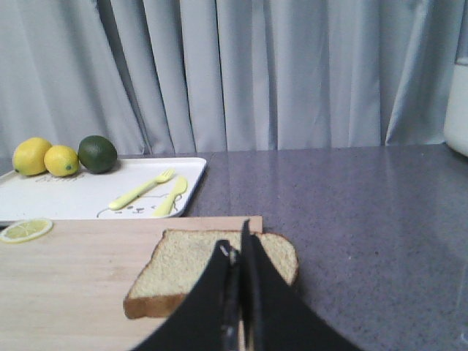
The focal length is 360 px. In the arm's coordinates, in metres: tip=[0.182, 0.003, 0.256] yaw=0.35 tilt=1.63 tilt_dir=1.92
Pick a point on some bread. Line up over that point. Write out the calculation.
Bread: at (183, 267)
Going straight down, the gripper lands: below the picture
Offset right in the picture ~ -0.061 m
Offset up in the picture ~ 0.187 m
Picture right, in the arm's axes = (cos(yaw), sin(yaw)) = (cos(0.35), sin(0.35)) = (0.939, 0.343)
Picture up, in the arm's axes = (-sin(yaw), cos(yaw)) = (-0.343, 0.939)
Move = offset right * picture right + offset up * picture up = -0.061 * (0.939, 0.343) + 0.187 * (-0.343, 0.939) = (-0.121, 0.155) m
Target = tip + move = (0.182, 0.003) + (-0.121, 0.155) = (0.061, 0.158) m
Length of the move = sqrt((-0.121)**2 + 0.155**2) = 0.197 m
Already lined up (within 0.02 m)? 0.197 >= 0.02, so no
